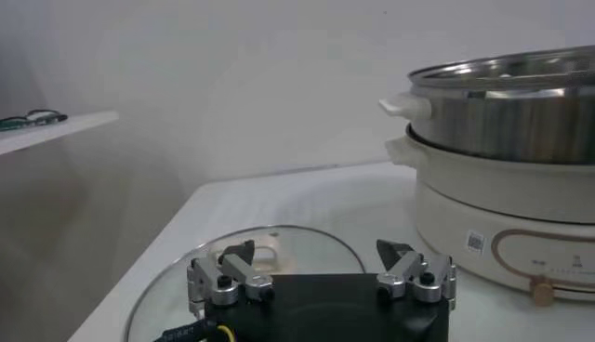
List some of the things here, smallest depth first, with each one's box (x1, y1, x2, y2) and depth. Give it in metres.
stainless steel steamer pot: [380, 46, 595, 164]; 0.243 m
white electric cooker: [380, 46, 595, 306]; 0.273 m
glass pot lid: [125, 226, 365, 342]; 0.368 m
white shelf: [0, 112, 118, 154]; 0.410 m

